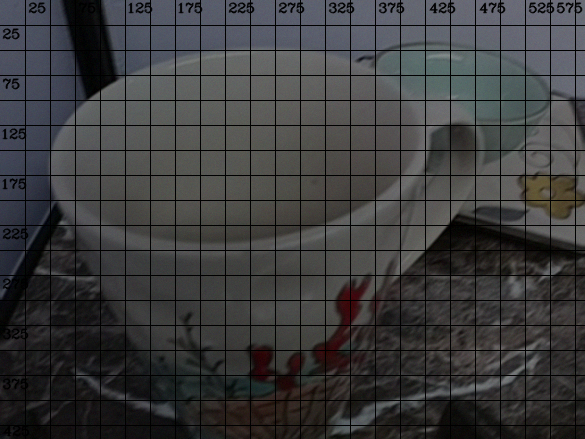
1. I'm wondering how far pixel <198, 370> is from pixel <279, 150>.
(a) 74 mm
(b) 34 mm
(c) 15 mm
(a) 74 mm
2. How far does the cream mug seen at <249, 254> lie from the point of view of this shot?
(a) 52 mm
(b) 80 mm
(b) 80 mm
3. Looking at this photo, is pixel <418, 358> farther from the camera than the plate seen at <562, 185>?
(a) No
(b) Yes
(a) No
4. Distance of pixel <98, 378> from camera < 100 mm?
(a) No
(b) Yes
(a) No
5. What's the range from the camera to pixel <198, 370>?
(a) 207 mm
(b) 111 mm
(b) 111 mm
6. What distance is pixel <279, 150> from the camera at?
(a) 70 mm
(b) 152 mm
(b) 152 mm
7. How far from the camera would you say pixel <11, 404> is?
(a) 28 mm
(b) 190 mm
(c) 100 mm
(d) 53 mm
(b) 190 mm
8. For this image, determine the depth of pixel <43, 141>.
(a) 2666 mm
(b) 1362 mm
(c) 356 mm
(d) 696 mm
(c) 356 mm
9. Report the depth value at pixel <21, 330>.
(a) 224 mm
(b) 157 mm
(a) 224 mm
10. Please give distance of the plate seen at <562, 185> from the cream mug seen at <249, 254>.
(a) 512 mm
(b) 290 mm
(b) 290 mm
